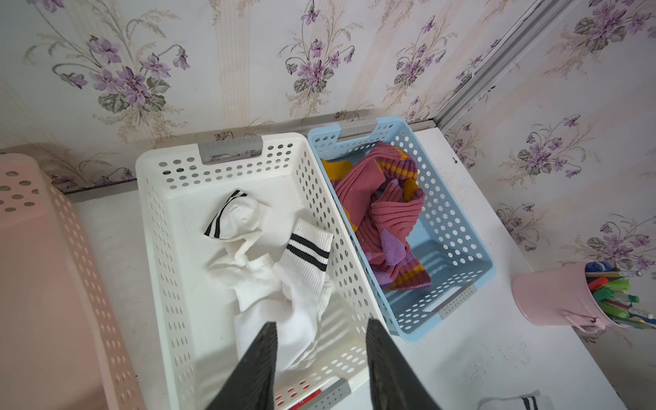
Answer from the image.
### How is the white sock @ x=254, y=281 positioned relative to the gripper's fingertips? Answer with x, y, z in mm, where the camera axes are x right, y up, z backward.
(-85, -39, -184)

